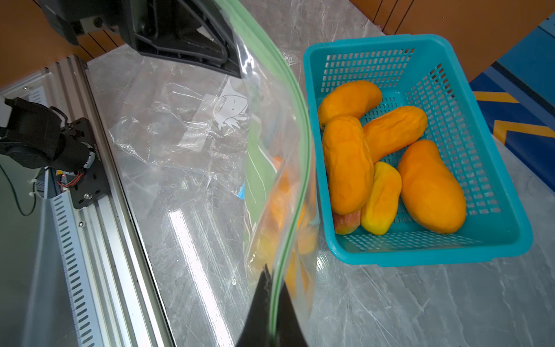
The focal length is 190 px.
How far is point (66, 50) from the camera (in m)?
0.513
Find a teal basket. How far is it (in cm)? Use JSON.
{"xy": [411, 65], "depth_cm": 38.9}
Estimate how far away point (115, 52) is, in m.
0.524
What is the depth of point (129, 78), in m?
0.493
